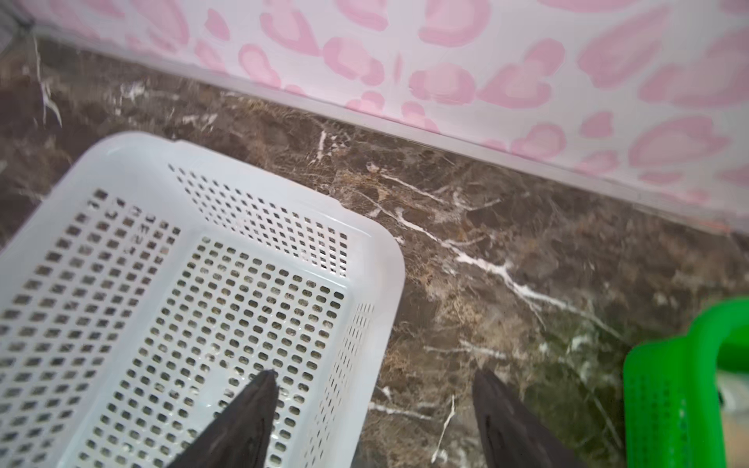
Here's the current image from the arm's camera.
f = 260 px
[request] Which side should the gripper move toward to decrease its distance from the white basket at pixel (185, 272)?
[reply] left
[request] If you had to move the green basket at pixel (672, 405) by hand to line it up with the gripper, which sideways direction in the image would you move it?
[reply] left
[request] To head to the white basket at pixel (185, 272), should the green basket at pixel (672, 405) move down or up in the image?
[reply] up
